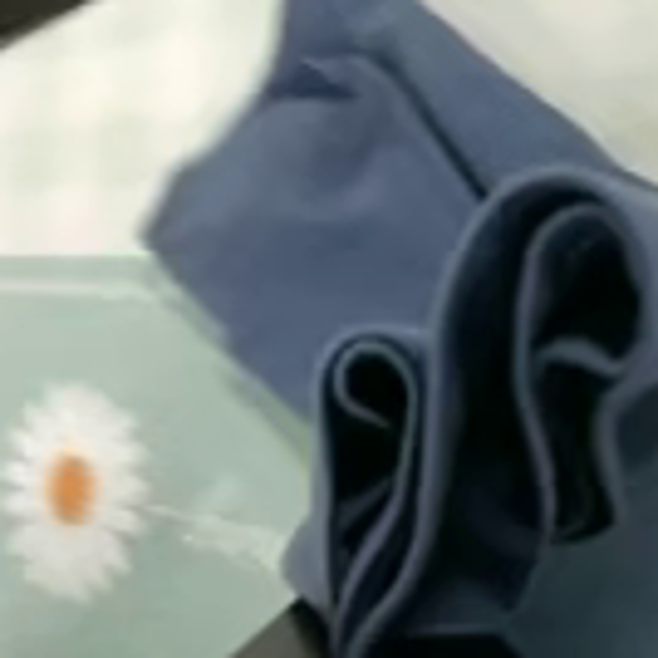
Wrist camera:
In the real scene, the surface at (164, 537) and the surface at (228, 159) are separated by 20.1 cm, point to point.
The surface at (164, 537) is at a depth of 59.2 cm.
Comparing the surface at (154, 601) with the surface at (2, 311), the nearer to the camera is the surface at (154, 601).
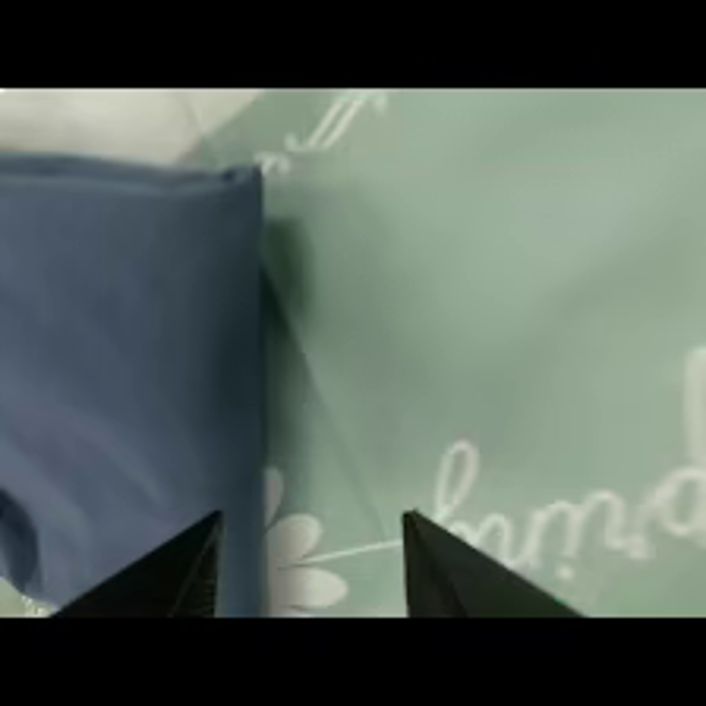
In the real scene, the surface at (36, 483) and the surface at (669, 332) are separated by 24.4 cm, point to point.
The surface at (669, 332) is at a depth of 17.5 cm.
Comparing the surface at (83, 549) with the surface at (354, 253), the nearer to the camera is the surface at (354, 253).
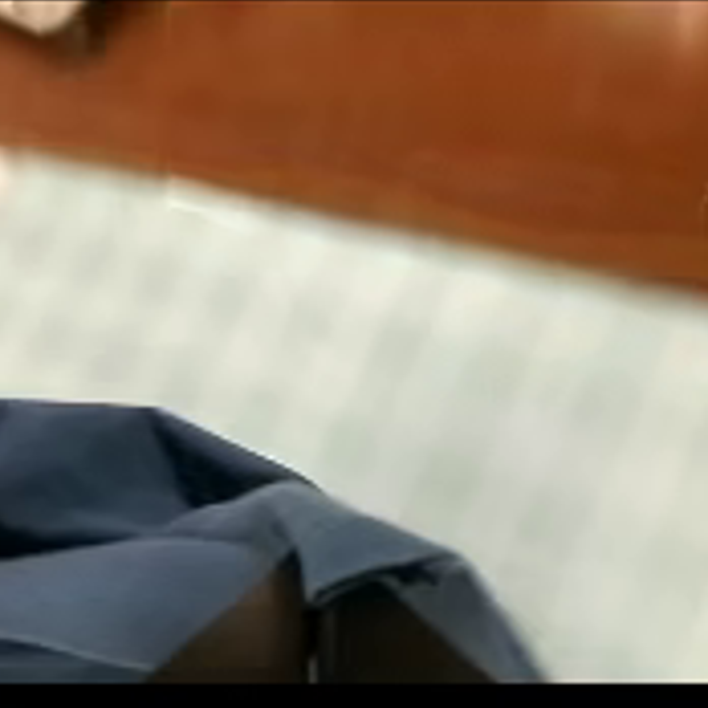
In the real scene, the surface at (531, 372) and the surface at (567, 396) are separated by 2.9 cm, point to point.
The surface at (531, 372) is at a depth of 60.5 cm.
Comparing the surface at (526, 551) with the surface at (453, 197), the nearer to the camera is the surface at (526, 551).
